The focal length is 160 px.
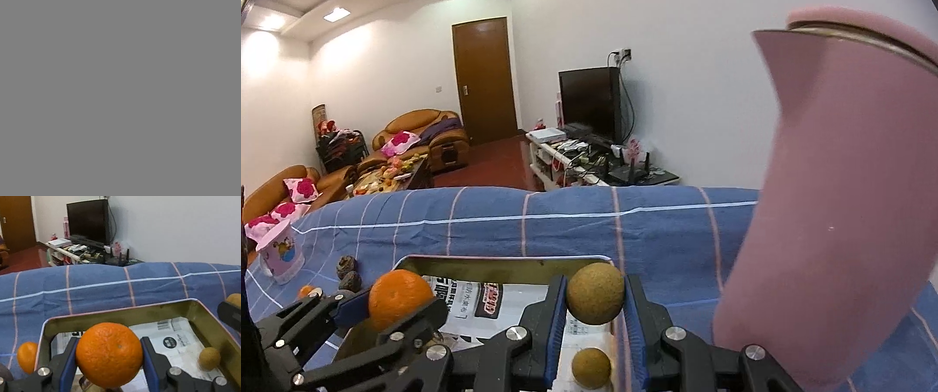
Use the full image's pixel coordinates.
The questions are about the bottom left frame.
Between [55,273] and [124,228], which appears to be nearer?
[55,273]

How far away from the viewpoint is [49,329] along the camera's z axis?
168mm

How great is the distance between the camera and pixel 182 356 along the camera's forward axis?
0.177 m

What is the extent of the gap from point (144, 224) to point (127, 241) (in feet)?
0.853

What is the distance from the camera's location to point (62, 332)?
186 millimetres

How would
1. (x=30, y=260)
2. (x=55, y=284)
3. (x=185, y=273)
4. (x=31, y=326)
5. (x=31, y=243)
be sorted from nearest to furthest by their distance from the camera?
(x=31, y=326) → (x=55, y=284) → (x=185, y=273) → (x=30, y=260) → (x=31, y=243)

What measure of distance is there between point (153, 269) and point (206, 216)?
0.882 m

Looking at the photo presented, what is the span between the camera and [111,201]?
4.532 feet

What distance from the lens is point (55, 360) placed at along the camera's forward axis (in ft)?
0.273

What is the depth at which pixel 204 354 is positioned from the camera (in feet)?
0.516

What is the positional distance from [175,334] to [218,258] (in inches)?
35.90

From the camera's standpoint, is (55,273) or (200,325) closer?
(200,325)

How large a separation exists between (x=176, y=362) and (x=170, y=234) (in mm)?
1094

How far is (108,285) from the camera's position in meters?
0.229

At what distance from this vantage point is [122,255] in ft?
4.231

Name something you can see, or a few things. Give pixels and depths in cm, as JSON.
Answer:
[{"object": "tin tray", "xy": [205, 310], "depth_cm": 18.6}]

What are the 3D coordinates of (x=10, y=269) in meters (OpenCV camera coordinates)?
(-2.051, -0.488, 2.475)

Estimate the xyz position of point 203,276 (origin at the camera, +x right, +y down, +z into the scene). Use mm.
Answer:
(147, -31, 254)
